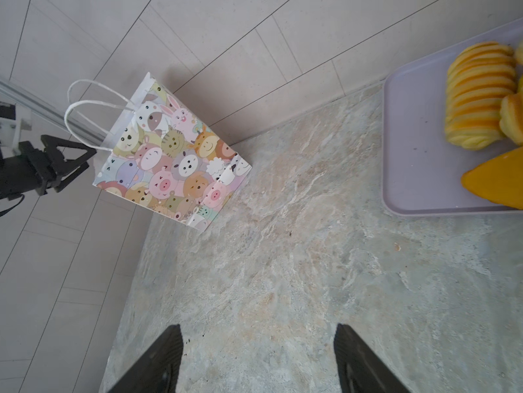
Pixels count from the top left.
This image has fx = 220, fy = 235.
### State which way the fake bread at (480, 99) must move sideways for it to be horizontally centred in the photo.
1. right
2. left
2

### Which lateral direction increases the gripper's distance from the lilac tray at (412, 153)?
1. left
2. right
1

